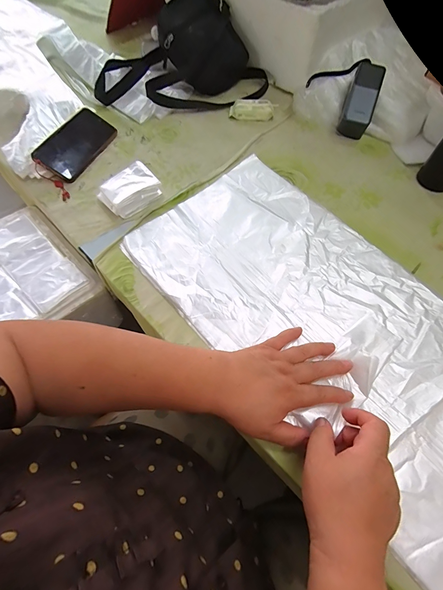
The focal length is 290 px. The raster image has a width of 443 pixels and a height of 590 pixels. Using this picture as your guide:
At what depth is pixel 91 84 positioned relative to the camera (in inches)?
27.17

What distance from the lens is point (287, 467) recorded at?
324 millimetres

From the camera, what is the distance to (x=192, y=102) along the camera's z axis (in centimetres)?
64.2

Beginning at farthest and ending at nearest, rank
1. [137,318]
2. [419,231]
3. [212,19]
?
[212,19], [419,231], [137,318]

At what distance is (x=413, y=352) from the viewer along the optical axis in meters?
0.385

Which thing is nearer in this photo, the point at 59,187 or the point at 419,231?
the point at 419,231

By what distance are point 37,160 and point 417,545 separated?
751 mm

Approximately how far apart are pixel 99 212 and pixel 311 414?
0.455m

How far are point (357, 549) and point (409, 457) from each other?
0.146m

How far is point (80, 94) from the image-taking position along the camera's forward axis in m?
0.657

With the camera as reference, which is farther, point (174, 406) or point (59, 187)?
point (59, 187)

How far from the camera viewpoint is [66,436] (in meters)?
0.281

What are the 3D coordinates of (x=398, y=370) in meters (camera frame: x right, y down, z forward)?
(0.227, 0.097, 0.372)

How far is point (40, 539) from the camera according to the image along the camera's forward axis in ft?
0.555

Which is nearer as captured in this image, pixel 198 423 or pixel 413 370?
pixel 413 370

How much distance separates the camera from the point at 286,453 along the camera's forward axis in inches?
13.11

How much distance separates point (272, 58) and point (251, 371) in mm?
695

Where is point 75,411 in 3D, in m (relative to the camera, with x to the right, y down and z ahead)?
(-0.140, 0.112, 0.280)

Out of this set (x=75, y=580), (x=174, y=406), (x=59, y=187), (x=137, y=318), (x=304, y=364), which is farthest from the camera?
(x=59, y=187)

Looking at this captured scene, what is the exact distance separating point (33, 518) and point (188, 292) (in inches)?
11.37

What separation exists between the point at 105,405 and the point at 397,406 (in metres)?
0.332

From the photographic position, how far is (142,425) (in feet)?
1.388

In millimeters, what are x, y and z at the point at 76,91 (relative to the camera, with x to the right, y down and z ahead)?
(-330, -464, 662)
